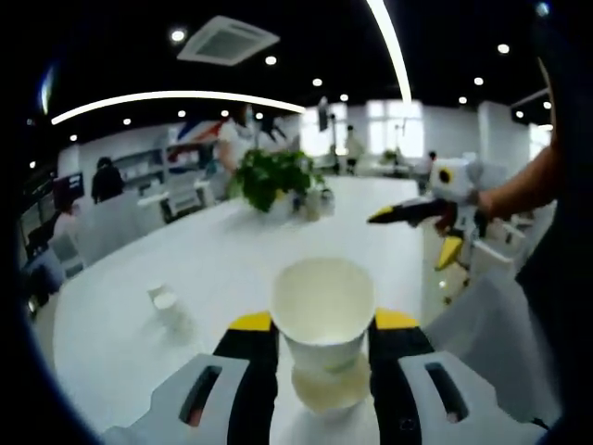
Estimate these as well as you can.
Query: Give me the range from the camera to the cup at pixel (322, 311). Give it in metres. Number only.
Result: 0.091
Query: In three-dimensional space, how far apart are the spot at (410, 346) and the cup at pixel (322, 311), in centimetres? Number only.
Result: 4.5
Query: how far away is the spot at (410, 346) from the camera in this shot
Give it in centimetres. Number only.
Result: 6.6
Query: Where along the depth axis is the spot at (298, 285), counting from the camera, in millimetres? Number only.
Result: 109
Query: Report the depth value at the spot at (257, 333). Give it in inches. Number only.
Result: 3.2
